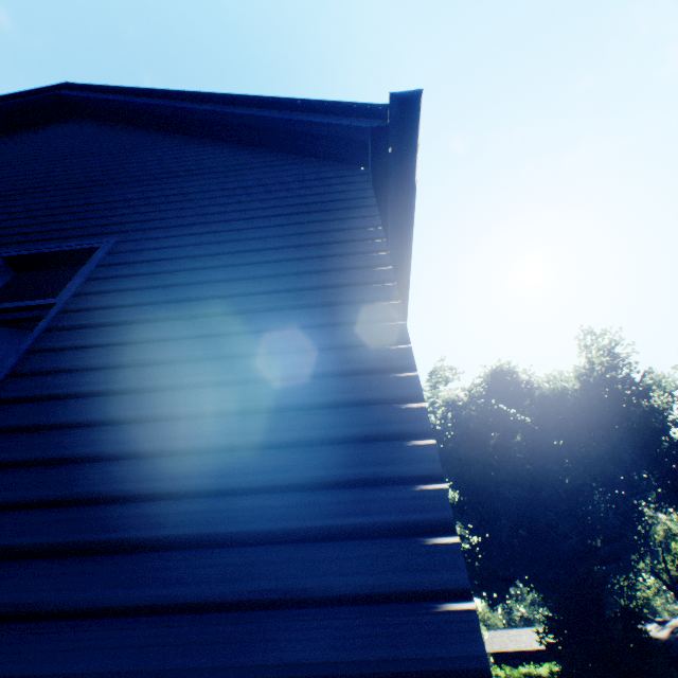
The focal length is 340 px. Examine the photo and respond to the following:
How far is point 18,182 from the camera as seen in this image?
397cm

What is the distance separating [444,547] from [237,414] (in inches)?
36.5

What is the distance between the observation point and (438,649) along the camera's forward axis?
2.96ft

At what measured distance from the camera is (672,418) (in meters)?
27.1

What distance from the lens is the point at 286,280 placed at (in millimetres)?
2123

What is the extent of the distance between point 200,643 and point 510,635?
63.1m

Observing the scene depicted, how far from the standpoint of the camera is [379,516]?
3.73ft

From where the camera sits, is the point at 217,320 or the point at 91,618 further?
the point at 217,320

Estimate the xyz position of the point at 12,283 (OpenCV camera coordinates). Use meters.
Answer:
(-6.76, -1.15, 7.01)

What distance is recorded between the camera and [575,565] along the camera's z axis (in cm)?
2833

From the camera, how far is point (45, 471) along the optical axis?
137cm

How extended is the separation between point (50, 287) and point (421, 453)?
925 centimetres

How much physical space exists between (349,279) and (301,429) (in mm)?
1026

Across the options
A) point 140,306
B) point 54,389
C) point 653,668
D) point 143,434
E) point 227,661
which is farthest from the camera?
point 653,668

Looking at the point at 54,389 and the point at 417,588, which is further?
the point at 54,389

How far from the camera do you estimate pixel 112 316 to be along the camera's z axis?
2.03 m

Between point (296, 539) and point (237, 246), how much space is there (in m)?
2.00

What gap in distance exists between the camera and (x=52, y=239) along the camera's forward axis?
111 inches

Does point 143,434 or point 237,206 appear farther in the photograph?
point 237,206

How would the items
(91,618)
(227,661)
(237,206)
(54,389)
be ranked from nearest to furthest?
(227,661) → (91,618) → (54,389) → (237,206)

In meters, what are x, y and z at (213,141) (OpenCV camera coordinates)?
(-1.63, -2.57, 4.41)

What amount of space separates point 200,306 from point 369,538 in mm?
1549

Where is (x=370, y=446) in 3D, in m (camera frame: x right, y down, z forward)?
(0.12, 0.42, 1.31)
